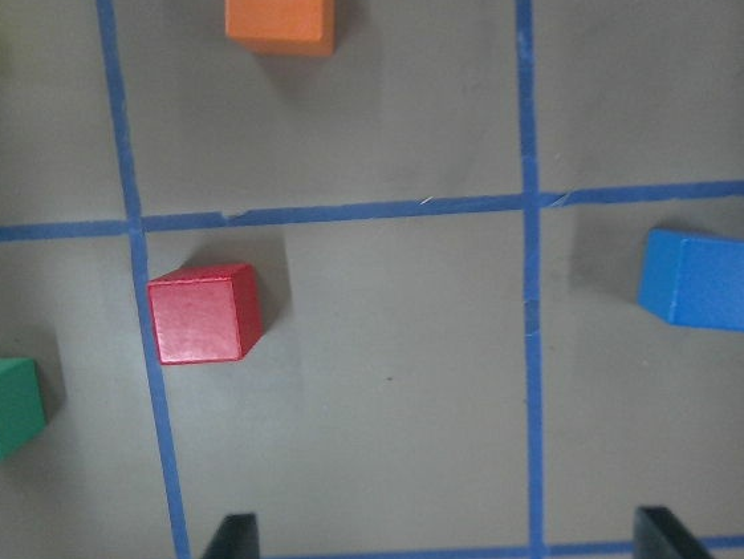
### Would a move to the left bring the gripper in line with the red block at column 206, row 314? Yes or no?
Yes.

### How far must the arm move sideways so the gripper is aligned with the blue block at column 702, row 280? [millimeters] Reply in plain English.
The off-center distance of the blue block at column 702, row 280 from the gripper centerline is 153mm right.

### What is the projected distance from the fingertips to the blue block at column 702, row 280 along the approach direction? [millimeters] Reply in plain English.
Looking down the gripper's axis, the fingertips are behind the blue block at column 702, row 280 by 180mm.

### After a 300mm push forward along its pointing axis, is the end effector still shy of the red block at column 206, row 314? Yes or no?
No.

